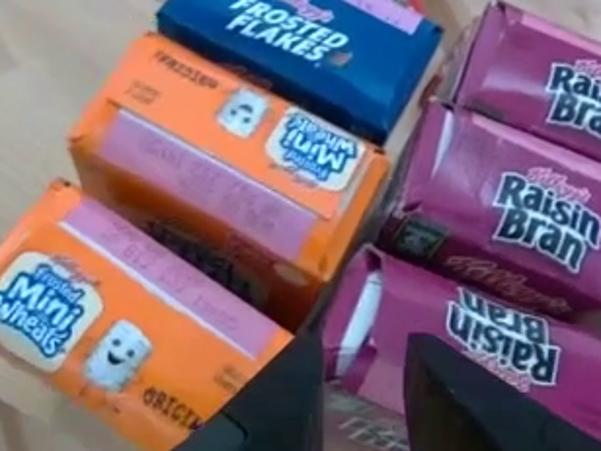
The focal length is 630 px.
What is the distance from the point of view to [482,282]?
0.17m

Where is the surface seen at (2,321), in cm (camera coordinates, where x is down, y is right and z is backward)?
(2.0, -6.3, -13.4)

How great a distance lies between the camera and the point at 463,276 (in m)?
0.17

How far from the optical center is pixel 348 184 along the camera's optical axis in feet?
0.52

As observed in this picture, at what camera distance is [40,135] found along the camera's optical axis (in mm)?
285

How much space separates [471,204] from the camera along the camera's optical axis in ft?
0.54

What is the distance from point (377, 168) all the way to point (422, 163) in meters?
0.01

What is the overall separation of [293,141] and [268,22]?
3.8 cm

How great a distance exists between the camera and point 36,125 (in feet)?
0.94

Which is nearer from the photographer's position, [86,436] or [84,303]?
[84,303]

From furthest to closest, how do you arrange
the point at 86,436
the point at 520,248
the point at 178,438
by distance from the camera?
the point at 86,436
the point at 520,248
the point at 178,438

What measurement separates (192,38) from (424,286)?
9.1cm

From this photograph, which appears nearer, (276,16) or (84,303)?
(84,303)

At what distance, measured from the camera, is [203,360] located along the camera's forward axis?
5.26 inches

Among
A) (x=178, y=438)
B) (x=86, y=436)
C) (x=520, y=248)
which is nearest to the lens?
(x=178, y=438)

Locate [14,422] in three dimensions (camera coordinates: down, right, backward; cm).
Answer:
(11.7, -17.0, -37.0)

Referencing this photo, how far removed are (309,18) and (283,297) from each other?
0.08 meters

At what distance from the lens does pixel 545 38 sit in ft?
0.62

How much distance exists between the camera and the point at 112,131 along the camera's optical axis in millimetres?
156

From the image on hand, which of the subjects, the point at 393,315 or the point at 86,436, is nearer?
the point at 393,315

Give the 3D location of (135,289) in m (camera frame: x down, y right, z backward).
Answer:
(0.014, -0.036, -0.138)

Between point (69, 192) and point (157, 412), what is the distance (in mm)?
56
